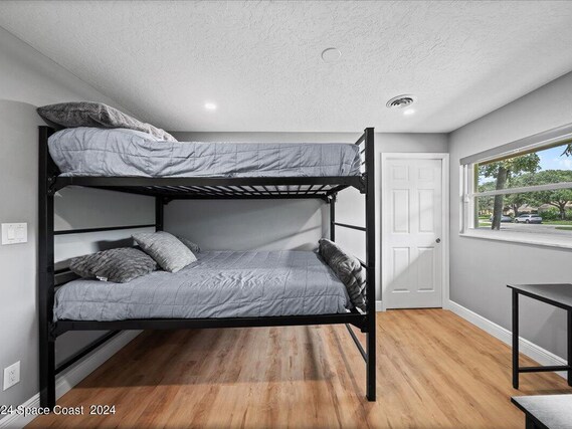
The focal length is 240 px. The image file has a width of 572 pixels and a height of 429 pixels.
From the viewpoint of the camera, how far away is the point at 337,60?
1.60 m

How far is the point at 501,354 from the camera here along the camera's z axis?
199 cm

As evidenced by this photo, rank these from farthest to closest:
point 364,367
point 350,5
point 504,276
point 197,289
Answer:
point 504,276, point 364,367, point 197,289, point 350,5

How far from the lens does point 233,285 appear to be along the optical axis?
5.09 feet

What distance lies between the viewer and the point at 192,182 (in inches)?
61.2

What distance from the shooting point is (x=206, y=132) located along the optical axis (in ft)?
10.0

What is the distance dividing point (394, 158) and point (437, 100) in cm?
93

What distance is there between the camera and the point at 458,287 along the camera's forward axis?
281 cm

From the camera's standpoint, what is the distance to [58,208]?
5.65ft

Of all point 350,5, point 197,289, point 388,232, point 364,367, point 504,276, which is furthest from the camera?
point 388,232

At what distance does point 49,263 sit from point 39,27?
4.44 ft

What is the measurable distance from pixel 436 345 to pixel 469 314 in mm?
807

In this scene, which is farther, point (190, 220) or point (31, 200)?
point (190, 220)

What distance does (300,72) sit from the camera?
5.73 ft

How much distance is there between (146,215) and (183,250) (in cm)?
95

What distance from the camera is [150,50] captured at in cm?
155

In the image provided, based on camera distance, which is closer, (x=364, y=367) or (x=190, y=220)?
(x=364, y=367)

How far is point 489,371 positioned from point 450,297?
50.4 inches

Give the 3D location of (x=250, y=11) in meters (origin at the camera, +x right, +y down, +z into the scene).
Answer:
(-0.17, -1.03, 1.24)

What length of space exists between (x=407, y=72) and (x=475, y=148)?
1.51 m

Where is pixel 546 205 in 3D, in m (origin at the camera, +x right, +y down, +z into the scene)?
(2.22, -0.08, 1.95)

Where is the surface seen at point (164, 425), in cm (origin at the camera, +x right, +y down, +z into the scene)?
(-70, 122, 143)
